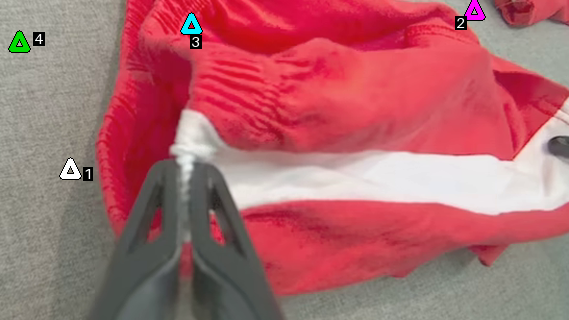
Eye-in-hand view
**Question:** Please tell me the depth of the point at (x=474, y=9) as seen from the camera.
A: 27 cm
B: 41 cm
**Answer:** B

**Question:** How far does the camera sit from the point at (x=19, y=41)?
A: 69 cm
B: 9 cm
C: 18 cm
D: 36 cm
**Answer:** C

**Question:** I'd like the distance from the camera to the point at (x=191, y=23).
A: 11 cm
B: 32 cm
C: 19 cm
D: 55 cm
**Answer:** C

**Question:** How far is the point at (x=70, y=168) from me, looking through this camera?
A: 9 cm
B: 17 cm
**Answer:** B

